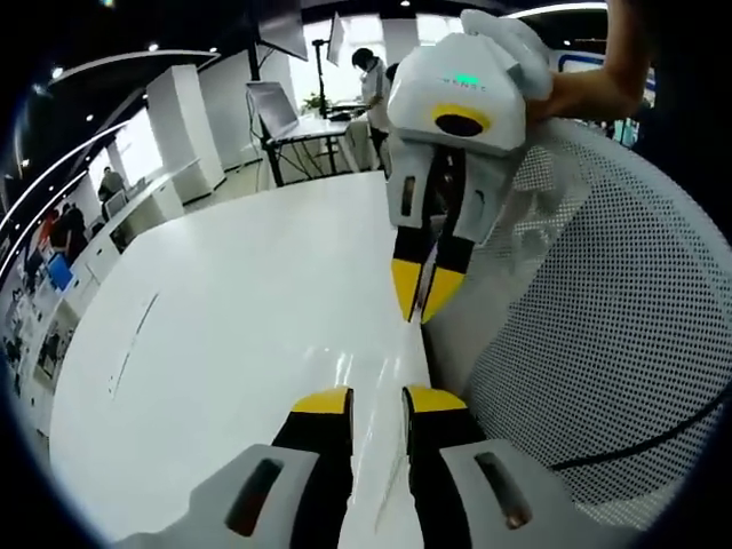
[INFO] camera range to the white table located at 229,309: 35.7 cm
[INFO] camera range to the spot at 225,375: 26.7 cm
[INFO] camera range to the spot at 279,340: 30.6 cm
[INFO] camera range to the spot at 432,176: 14.7 cm
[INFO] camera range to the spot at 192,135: 286.2 cm
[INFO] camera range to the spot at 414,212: 15.6 cm
